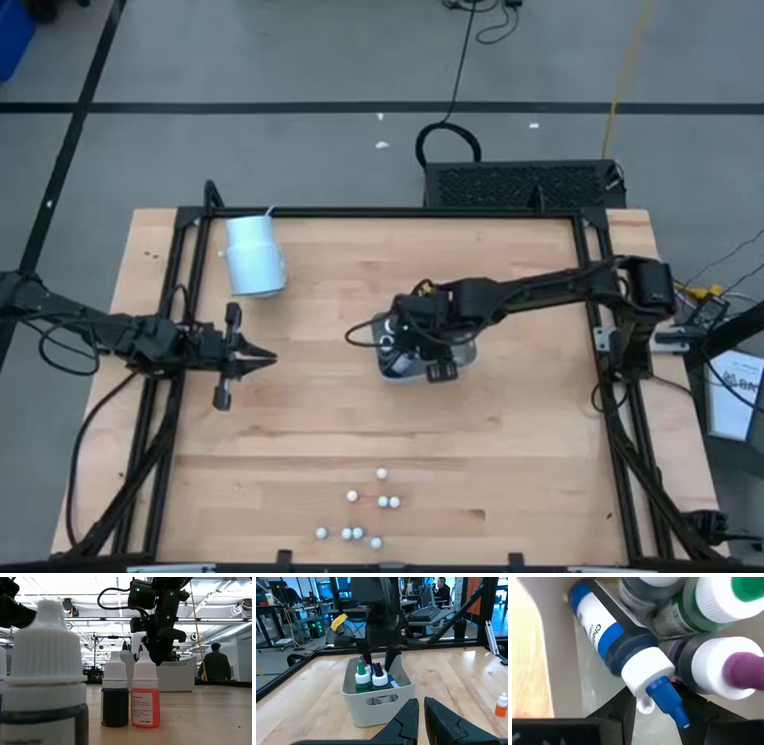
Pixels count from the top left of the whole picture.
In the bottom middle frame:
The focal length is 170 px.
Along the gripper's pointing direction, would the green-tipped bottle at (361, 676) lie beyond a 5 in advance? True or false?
true
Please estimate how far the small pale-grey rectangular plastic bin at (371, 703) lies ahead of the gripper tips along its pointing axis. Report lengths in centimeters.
The approach depth from the fingertips to the small pale-grey rectangular plastic bin at (371, 703) is about 17.1 cm.
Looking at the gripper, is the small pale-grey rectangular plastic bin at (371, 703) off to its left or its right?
With respect to the fingers, the small pale-grey rectangular plastic bin at (371, 703) is located on the left.
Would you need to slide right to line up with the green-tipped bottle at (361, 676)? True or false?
false
